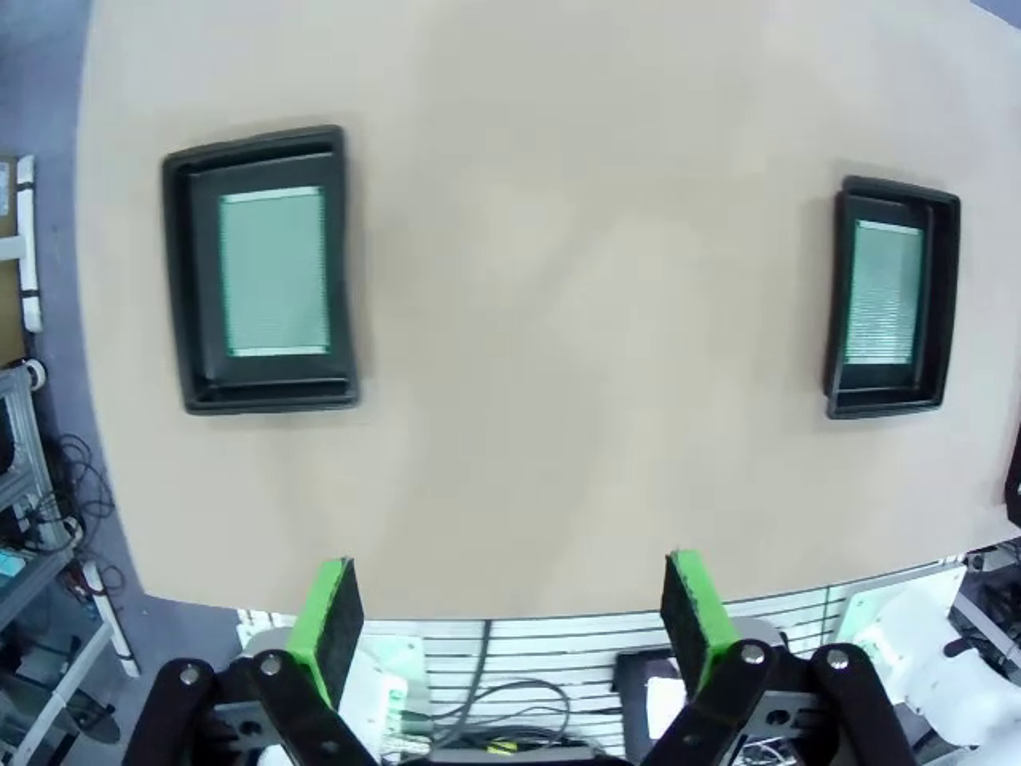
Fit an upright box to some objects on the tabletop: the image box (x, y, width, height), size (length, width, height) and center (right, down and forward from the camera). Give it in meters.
black plastic tray: [163, 126, 196, 289], [0.192, 0.137, 0.031], [-0.174, -0.076, 0.371] m
black plastic tray: [823, 176, 137, 244], [0.190, 0.145, 0.030], [0.314, -0.070, 0.396] m

